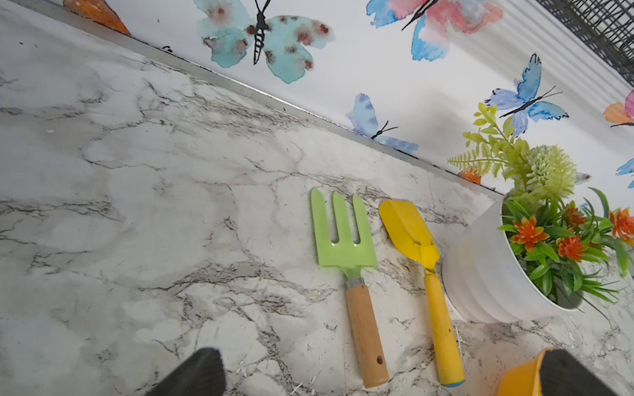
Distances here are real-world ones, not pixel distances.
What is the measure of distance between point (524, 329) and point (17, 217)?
0.535m

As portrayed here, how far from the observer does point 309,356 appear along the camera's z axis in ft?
0.987

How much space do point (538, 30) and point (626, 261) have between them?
0.266m

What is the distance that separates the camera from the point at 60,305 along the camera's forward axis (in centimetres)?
25.8

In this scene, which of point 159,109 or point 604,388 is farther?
point 159,109

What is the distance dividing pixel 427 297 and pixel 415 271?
31 mm

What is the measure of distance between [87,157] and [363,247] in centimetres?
25.7

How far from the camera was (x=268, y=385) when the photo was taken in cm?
28.0

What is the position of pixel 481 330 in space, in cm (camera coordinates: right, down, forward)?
(20.5, 15.5, 39.4)

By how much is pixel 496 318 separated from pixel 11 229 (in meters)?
0.421

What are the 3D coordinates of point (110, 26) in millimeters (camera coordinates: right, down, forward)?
(-219, -178, 403)

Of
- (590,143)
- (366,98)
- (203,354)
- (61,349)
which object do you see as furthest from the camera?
(590,143)

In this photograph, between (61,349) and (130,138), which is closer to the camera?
(61,349)

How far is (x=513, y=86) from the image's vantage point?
415 mm

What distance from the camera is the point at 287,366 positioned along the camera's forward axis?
292 mm

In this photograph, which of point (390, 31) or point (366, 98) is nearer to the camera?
point (390, 31)

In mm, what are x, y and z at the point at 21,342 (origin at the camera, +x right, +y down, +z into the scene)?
(-172, 79, 243)

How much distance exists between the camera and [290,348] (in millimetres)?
299

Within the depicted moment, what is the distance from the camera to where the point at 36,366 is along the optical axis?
24.1 centimetres

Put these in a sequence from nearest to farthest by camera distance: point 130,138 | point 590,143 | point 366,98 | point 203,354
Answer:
point 203,354 → point 130,138 → point 366,98 → point 590,143

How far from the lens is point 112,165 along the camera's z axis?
314 mm

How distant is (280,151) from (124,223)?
0.529ft

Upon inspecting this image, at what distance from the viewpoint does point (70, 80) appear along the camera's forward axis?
335 millimetres
